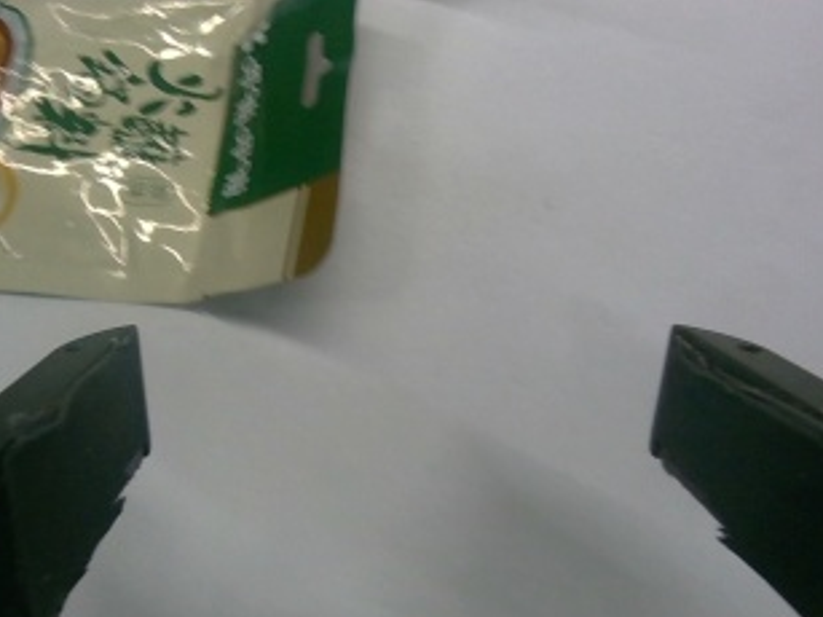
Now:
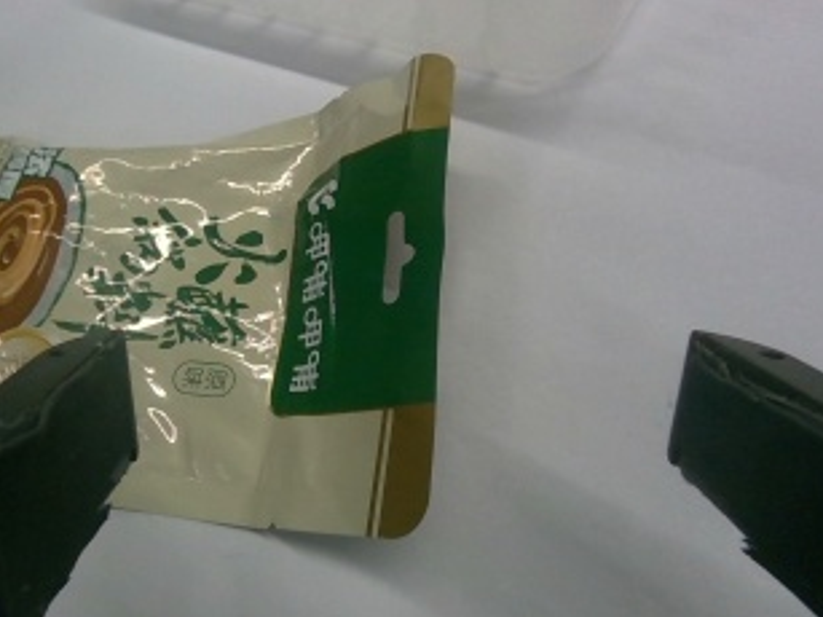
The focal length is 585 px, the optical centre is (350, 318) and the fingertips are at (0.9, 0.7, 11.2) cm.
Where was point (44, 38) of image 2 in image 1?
out of view
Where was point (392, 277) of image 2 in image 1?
[310, 86]
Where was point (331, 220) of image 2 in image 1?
[262, 54]
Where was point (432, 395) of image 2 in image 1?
[338, 165]
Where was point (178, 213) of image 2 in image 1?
[122, 54]
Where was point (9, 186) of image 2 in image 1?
out of view
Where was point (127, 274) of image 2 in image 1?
[74, 104]
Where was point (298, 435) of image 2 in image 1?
[229, 227]
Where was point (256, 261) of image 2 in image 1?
[195, 98]
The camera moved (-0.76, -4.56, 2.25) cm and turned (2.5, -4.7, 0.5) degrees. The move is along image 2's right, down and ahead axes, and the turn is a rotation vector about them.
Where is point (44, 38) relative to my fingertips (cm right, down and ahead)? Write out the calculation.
In image 1: out of view, so can't triangulate
Estimated depth ≈ 26.3 cm
Right of the camera ≈ -13.9 cm
Down from the camera ≈ -12.7 cm
From the fingertips = (right, down, depth) - fingertips = (-13.9, -12.7, 26.3) - (0.9, 0.7, 11.2) = (-14.8, -13.4, 15.1) cm
If I closed now, would that point be between the fingertips? no
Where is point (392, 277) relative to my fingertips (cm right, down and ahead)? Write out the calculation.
In image 1: (310, 86)
Lens distortion: small
With the camera's turn undone = (310, 86) rotated by (-2.5, 4.7, -0.5) degrees = (356, 116)
Parallax in y = 116 - 277 = -161 px
Pixels from centre = 116 - 318 = -202 px
Depth = (focal length · move down - pixels from centre · move ahead) / parallax = (585 · (-4.56) - (-202) · 2.25) / (-161) = (-2667.6 - (-454.5)) / (-161) = -2213.1 / (-161) = 13.7 cm
Right of the camera = (x - centre x) · depth / focal length = (392 - 350) · 13.7 / 585 = 1.0 cm
Down from the camera = (y - centre y) · depth / focal length = (277 - 318) · 13.7 / 585 = -1.0 cm
From the fingertips = (right, down, depth) - fingertips = (1.0, -1.0, 13.7) - (0.9, 0.7, 11.2) = (0.1, -1.7, 2.5) cm
If I closed now, would that point be between the fingertips? no
